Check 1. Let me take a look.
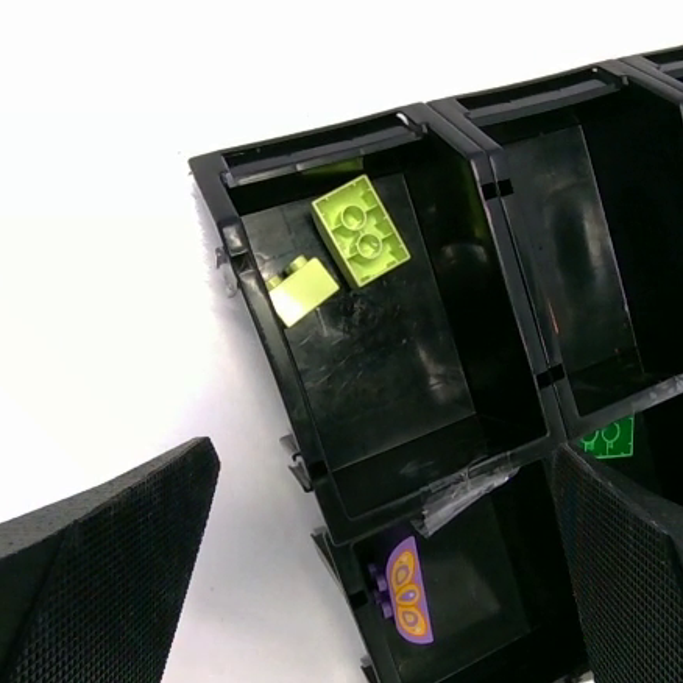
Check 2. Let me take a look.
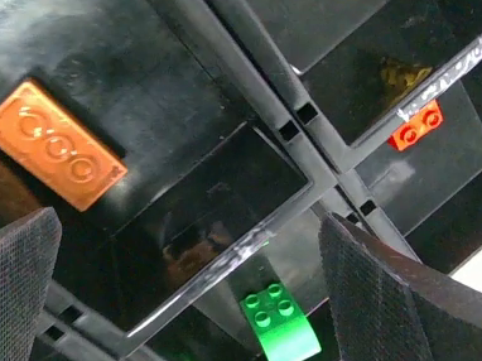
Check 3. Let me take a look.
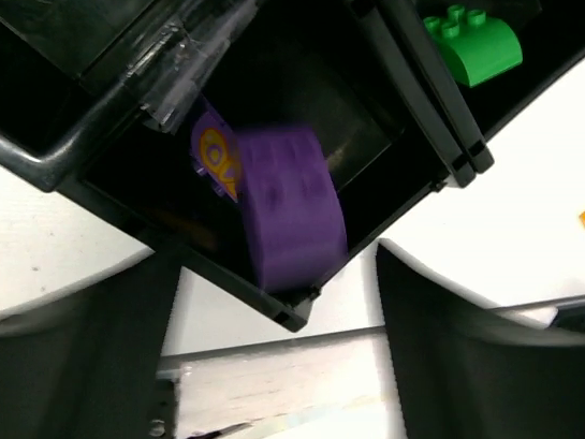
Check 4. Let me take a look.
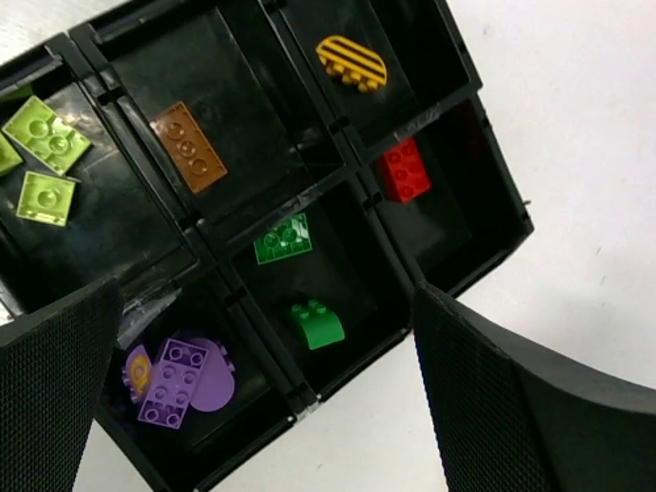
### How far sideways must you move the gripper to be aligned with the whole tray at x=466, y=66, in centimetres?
right by 13.8 centimetres

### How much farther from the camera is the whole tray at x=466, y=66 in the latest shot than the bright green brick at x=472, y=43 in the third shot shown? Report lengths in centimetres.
18.0 centimetres

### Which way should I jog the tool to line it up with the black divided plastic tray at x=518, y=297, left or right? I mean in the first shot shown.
right

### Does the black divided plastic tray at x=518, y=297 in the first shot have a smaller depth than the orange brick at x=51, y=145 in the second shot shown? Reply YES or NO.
NO

